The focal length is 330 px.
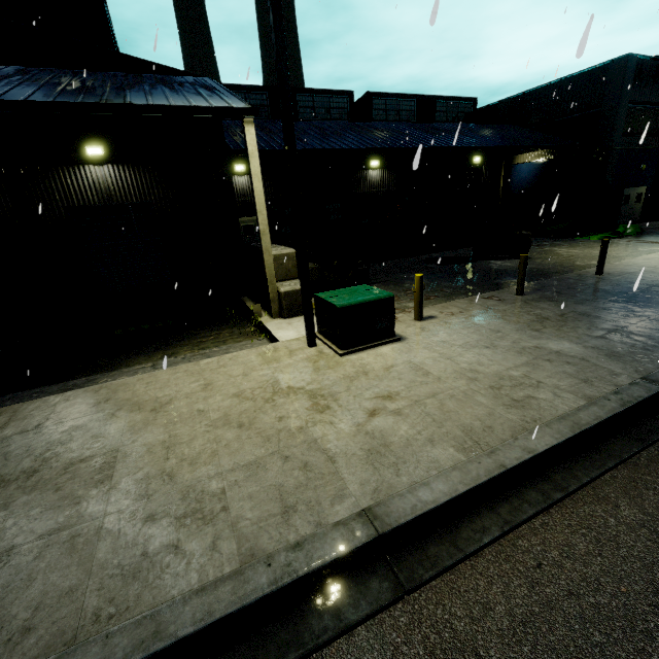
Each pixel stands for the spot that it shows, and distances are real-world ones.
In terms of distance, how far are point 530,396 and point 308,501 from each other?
3678 mm

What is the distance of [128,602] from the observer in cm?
274

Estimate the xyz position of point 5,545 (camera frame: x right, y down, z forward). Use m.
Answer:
(-3.28, 2.19, 3.34)

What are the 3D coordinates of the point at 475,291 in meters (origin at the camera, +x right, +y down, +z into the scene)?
(4.91, -1.27, 11.11)

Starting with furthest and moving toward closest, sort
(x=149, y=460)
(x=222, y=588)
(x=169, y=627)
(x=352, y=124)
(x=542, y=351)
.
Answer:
(x=352, y=124) → (x=542, y=351) → (x=149, y=460) → (x=222, y=588) → (x=169, y=627)

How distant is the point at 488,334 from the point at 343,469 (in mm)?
5042

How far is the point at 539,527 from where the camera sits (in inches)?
131

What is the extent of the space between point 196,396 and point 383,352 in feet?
12.2

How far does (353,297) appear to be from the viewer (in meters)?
7.04

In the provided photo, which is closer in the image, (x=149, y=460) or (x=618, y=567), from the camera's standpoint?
(x=618, y=567)

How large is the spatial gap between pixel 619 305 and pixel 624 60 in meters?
22.0

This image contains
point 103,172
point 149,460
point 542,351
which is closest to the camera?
point 149,460

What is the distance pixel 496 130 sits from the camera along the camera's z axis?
23.8 m

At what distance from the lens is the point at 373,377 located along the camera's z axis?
19.5 ft

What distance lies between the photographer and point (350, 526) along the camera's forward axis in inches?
126

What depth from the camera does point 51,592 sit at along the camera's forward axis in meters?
2.86

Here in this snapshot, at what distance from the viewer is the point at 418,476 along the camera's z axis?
3.74 meters

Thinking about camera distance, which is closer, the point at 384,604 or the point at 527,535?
the point at 384,604

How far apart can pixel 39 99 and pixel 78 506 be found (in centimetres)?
825

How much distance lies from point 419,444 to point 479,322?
4.83 m

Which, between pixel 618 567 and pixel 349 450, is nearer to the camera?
pixel 618 567

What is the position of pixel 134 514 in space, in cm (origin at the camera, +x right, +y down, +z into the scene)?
(-211, 200, 356)

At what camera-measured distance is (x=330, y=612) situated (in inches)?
107
